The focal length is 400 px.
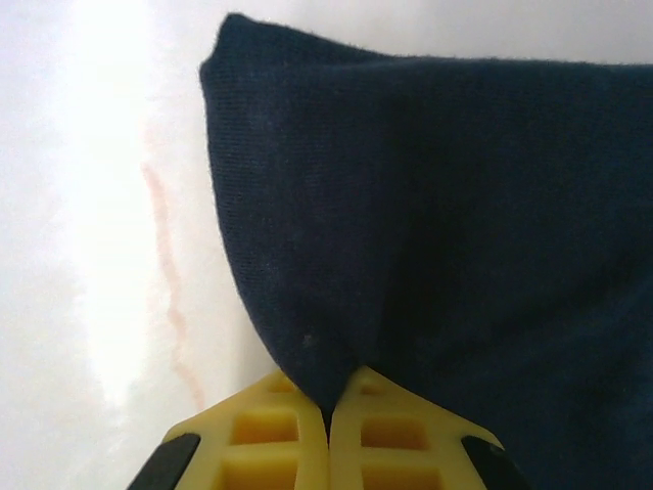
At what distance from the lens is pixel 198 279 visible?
99 millimetres

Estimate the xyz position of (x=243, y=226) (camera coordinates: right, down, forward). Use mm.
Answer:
(-15, -3, 71)

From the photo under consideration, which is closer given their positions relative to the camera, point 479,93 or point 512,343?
point 479,93

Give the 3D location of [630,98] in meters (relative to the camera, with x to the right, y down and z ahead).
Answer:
(0.067, -0.032, 0.089)

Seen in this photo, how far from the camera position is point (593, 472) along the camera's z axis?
0.395 ft

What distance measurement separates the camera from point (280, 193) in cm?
7.0

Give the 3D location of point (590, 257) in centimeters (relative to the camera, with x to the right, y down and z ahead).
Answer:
(6.7, 0.3, 10.2)

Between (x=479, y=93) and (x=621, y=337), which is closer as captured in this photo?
(x=479, y=93)

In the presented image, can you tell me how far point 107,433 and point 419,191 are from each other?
100 millimetres

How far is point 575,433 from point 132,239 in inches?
5.31

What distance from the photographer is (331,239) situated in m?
0.076

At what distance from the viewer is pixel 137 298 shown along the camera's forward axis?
0.321 ft

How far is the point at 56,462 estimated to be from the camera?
10.4cm

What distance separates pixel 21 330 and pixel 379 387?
0.087 m

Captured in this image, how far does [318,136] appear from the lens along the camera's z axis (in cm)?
7.0

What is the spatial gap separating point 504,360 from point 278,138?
0.083 m

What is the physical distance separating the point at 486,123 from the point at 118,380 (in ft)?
0.354

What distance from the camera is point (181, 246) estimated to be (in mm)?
97

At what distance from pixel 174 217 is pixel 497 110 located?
7.7cm

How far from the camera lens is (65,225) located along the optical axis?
93 millimetres
